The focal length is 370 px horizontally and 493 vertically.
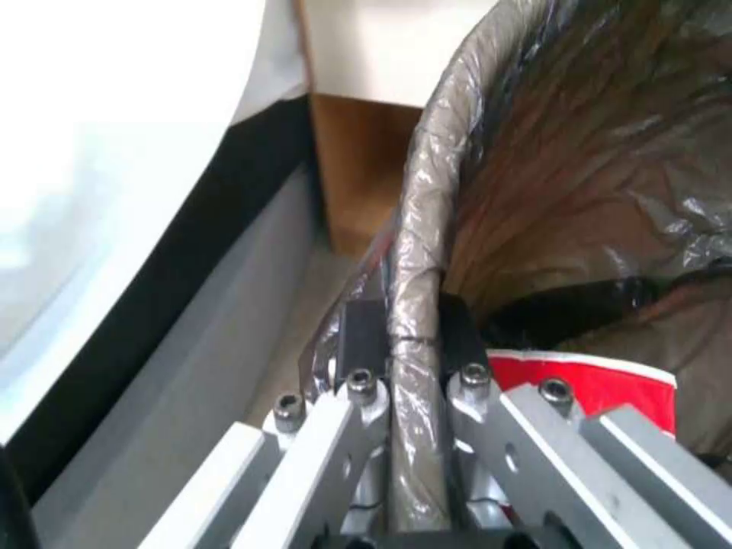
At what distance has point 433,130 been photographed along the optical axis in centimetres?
11.8

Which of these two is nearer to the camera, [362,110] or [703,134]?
[703,134]

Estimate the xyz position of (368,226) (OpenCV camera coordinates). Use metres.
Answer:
(0.012, -0.076, 0.734)

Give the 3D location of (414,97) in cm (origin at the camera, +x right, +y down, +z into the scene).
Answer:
(7.5, -19.5, 53.4)

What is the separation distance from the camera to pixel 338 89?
585 mm

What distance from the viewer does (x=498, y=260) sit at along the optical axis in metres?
0.214

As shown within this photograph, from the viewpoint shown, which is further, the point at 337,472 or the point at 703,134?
the point at 703,134

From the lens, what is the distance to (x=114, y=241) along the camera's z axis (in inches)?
12.27

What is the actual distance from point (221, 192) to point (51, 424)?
0.854 ft

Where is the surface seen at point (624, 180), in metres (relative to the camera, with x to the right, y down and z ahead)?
(0.144, -0.040, 0.202)

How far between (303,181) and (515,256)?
536 millimetres

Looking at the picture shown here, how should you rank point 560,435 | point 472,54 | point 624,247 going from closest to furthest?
point 560,435
point 472,54
point 624,247

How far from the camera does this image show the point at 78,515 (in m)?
0.355

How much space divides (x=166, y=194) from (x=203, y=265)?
15.1 centimetres

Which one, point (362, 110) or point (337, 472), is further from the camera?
point (362, 110)

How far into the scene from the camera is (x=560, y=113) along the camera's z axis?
0.555ft

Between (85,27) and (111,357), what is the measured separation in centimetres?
22.8

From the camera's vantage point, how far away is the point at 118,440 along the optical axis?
386mm

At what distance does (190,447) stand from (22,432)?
7.36 inches

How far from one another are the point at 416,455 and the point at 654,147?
0.190 meters

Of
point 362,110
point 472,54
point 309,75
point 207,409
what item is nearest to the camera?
point 472,54

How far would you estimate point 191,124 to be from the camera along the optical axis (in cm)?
34.5

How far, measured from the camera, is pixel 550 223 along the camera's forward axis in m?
0.213
